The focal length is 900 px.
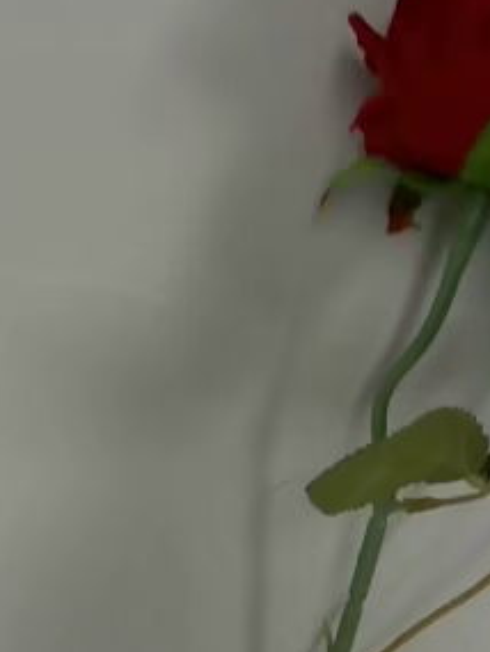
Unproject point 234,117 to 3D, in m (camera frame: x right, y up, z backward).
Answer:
(-0.004, 0.055, -0.256)

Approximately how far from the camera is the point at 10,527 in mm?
254

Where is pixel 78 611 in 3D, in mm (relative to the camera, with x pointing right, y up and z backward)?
(-51, -89, -267)

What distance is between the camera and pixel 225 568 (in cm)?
28.2

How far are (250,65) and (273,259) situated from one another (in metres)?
0.053

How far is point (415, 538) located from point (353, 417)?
2.06 inches

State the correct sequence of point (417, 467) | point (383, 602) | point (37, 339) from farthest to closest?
point (383, 602)
point (37, 339)
point (417, 467)

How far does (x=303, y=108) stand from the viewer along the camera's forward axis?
0.263 metres

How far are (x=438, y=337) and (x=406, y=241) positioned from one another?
0.108 ft

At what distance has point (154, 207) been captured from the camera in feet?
0.828

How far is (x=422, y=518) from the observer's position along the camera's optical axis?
30.6 cm

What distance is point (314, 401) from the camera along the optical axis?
28.2 cm

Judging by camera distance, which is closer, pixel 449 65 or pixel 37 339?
pixel 449 65

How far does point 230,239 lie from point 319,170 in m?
0.032

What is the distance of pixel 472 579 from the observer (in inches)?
12.53

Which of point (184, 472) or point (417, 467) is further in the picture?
point (184, 472)

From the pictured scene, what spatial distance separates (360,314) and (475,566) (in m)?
0.105

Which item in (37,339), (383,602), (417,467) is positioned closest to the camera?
(417,467)

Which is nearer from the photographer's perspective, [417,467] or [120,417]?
[417,467]

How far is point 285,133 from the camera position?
262 mm

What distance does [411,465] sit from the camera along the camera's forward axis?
204 mm

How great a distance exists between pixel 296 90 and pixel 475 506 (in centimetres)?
15.0

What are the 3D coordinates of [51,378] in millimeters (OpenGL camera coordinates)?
(-54, -15, -250)
